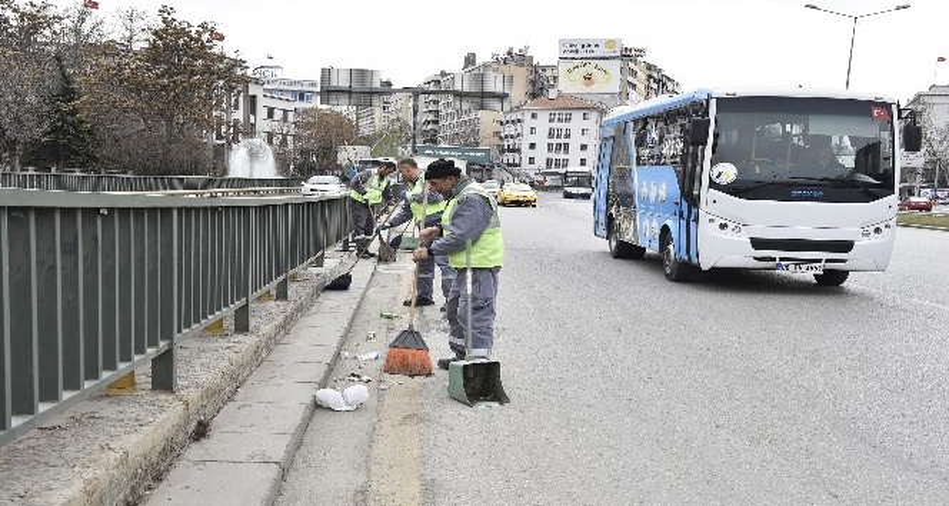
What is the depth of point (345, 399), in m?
5.676
